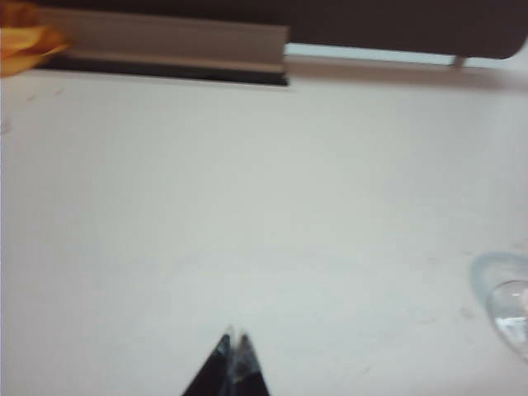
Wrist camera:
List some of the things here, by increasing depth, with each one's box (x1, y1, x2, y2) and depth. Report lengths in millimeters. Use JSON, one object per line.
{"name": "clear glass bowl", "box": [487, 280, 528, 362], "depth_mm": 259}
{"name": "orange cloth", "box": [0, 2, 69, 77], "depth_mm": 492}

